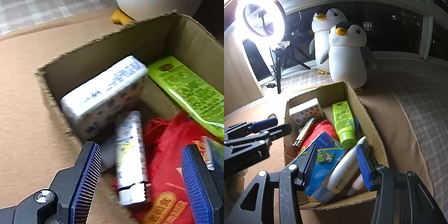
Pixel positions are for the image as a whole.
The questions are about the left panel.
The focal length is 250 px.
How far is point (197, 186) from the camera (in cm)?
9.0
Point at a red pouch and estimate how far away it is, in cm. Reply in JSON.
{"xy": [172, 184], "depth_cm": 17.5}
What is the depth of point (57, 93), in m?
0.22
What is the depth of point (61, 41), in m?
0.29
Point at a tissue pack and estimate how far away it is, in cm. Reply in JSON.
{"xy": [105, 97], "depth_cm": 18.9}
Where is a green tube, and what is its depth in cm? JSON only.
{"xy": [205, 107], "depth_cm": 23.6}
